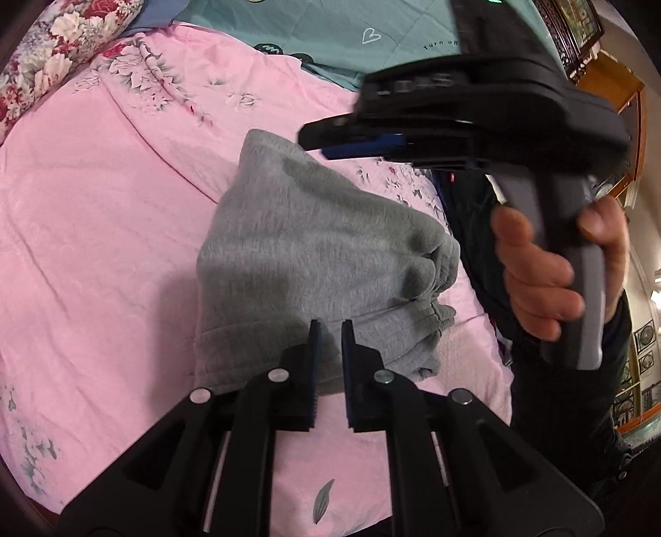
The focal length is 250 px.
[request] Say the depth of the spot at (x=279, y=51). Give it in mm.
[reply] 431 millimeters
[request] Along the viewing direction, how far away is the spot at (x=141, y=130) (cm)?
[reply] 21.0 centimeters
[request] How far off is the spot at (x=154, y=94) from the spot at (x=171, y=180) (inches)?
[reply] 7.2 inches
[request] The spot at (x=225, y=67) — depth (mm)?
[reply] 334 millimeters
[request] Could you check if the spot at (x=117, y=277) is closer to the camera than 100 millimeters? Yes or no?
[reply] No
